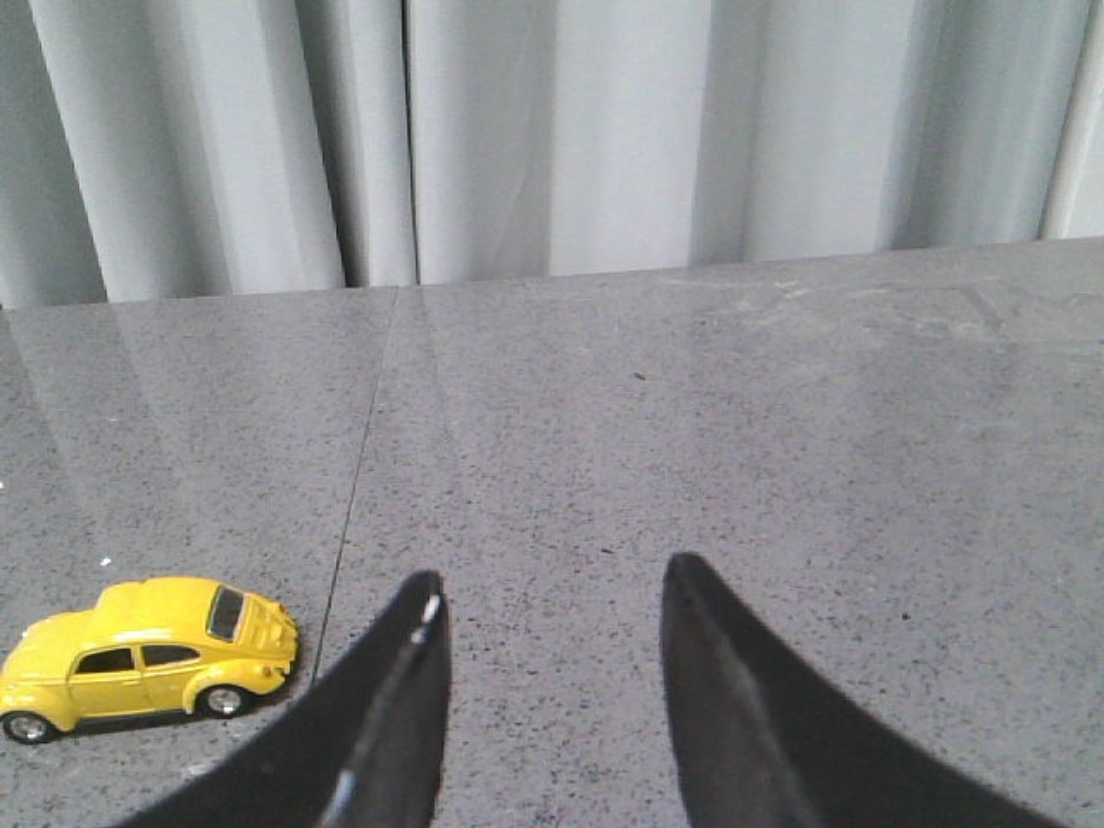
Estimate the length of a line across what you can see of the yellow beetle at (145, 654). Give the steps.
True size ≈ 4.7 cm
Edges: (135, 582), (153, 710)
Apparent size = √((153 − 135)² + (710 − 582)²) = 129 px
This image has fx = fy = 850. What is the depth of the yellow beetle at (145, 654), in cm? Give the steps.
Distance from the camera = focal length × true size / apparent size = 850 × 4.7 / 129 = 31.0 cm
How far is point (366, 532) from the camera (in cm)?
41.0
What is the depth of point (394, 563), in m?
0.389
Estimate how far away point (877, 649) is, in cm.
33.1
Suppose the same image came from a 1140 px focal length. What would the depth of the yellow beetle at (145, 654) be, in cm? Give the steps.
Distance from the camera = focal length × true size / apparent size = 1140 × 4.7 / 129 = 41.5 cm
